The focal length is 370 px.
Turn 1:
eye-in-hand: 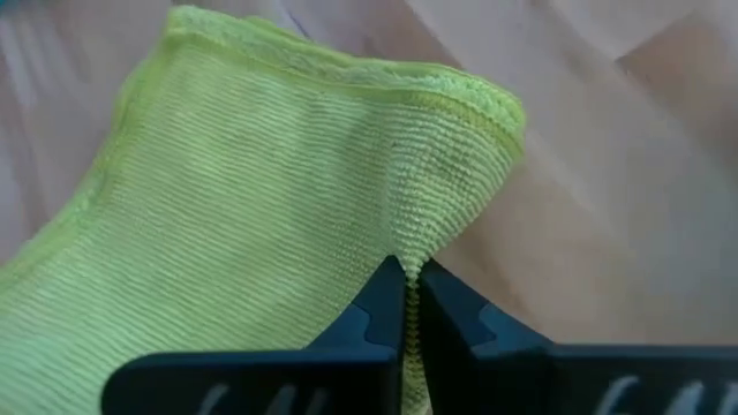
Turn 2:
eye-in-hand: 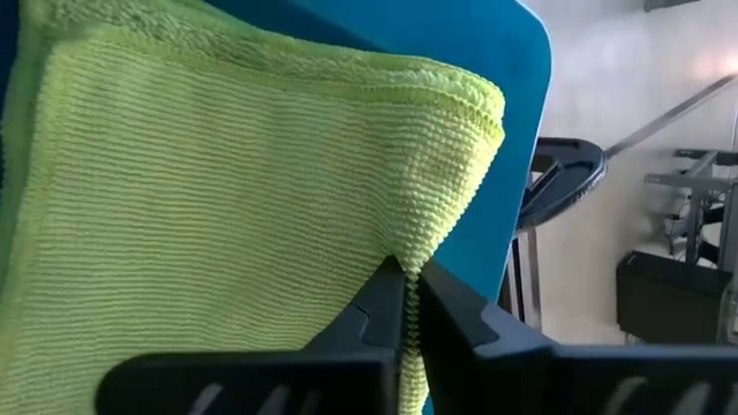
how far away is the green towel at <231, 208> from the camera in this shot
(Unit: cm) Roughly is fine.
13 centimetres
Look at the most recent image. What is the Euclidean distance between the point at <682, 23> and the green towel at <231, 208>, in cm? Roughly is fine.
309 centimetres
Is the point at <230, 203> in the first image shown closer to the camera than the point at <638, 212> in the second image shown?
yes
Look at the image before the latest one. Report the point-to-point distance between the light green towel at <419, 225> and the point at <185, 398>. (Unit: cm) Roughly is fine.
8 centimetres
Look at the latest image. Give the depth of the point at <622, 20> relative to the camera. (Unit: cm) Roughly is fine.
190 centimetres
